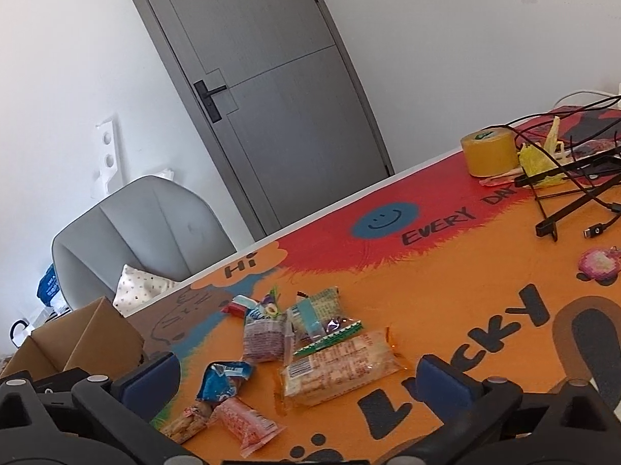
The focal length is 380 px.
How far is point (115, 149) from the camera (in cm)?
166.5
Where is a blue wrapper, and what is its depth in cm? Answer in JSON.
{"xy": [223, 380], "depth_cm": 30.6}
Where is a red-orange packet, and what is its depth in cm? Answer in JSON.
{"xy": [247, 423], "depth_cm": 25.7}
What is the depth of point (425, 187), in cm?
51.2
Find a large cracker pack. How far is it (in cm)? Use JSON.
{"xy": [338, 366], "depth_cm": 26.7}
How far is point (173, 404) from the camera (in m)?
0.343
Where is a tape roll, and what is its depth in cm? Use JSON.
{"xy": [488, 151], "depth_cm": 43.8}
